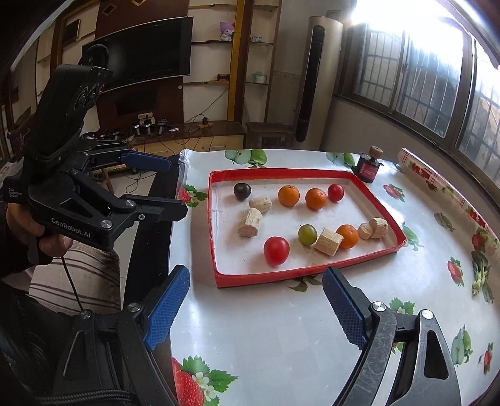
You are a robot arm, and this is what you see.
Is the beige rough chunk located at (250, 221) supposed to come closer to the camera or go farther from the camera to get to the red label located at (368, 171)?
farther

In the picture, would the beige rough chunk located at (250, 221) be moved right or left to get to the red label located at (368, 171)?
right

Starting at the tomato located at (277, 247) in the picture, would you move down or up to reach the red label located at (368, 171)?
up

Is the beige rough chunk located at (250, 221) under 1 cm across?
no

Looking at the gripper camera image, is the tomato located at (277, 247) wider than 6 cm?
no

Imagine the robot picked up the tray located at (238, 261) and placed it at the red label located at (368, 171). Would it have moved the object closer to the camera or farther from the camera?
farther

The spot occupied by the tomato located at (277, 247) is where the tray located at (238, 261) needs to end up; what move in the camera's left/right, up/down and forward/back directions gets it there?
4.5 cm right, then 1.9 cm up, then 1.1 cm back

